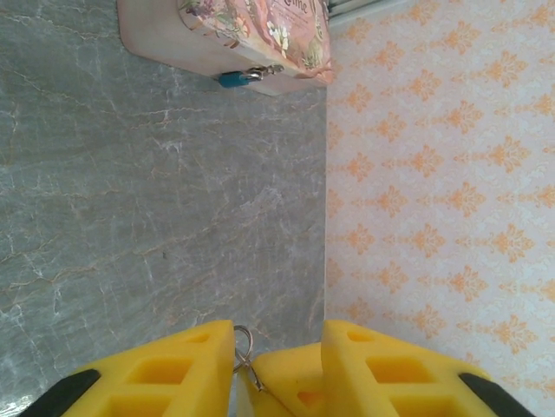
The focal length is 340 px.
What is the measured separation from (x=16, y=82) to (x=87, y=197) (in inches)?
3.36

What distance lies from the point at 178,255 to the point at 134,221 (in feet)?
0.192

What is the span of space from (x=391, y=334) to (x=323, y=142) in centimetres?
37.3

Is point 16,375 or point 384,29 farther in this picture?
point 384,29

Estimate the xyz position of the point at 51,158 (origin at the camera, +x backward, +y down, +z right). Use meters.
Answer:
(-0.234, -0.035, -0.154)

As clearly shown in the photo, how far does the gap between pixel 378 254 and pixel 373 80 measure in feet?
1.127

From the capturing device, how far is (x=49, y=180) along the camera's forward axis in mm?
233

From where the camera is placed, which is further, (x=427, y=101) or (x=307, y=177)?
(x=427, y=101)

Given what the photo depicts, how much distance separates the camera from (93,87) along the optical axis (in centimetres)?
26.0

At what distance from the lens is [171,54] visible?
0.967ft

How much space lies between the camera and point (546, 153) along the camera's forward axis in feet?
1.705

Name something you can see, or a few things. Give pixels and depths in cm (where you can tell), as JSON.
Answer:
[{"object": "key", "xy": [245, 352]}, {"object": "padlock", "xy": [232, 79], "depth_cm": 35.7}, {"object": "pink box", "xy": [260, 26], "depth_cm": 30.2}]

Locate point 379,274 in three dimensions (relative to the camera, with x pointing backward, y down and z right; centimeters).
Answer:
(-64.6, 12.3, 20.1)

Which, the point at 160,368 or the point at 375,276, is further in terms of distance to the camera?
the point at 375,276

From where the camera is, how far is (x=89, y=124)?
0.257 m

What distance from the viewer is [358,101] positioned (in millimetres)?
692

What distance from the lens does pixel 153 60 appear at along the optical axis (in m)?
0.307

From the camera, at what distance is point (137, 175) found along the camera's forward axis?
0.291 m
